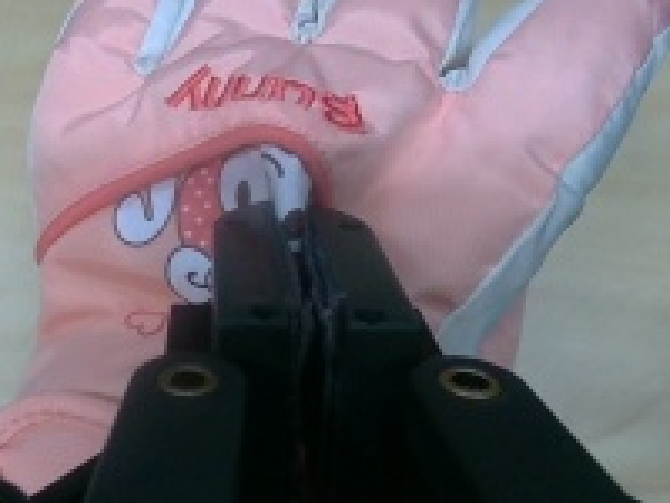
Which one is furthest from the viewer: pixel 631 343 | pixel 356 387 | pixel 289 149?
pixel 631 343

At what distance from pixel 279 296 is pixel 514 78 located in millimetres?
67

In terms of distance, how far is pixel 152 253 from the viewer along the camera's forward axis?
13.0cm

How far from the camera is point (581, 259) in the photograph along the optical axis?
0.764 feet

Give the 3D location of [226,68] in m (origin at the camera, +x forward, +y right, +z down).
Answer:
(0.130, -0.020, -0.033)

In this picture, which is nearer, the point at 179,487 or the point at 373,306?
the point at 179,487

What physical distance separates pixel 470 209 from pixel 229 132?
4.2 cm

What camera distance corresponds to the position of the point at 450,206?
0.124m

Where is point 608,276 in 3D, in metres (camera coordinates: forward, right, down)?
(0.231, 0.079, 0.007)

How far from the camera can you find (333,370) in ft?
0.258

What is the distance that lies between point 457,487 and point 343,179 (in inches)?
2.74

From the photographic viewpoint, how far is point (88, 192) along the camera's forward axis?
135 mm

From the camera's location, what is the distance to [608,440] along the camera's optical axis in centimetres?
20.6

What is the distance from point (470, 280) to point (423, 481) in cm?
5.5

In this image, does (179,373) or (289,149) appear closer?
(179,373)

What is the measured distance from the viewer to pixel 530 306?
8.82 inches

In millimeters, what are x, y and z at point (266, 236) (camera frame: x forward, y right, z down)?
(101, -10, -2)

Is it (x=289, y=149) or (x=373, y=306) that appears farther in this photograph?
(x=289, y=149)

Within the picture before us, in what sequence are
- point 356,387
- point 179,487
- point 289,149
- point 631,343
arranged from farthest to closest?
point 631,343
point 289,149
point 356,387
point 179,487

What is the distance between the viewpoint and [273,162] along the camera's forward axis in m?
0.122

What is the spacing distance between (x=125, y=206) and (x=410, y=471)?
7.7cm

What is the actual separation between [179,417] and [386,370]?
0.024 metres

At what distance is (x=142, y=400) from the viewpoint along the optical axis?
6.7cm
